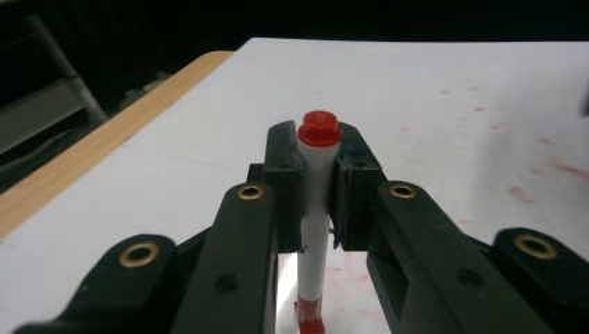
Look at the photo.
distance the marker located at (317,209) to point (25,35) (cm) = 163
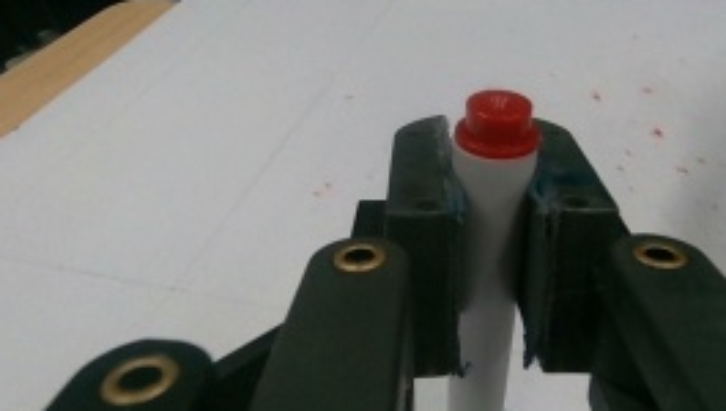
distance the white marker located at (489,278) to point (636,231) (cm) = 14
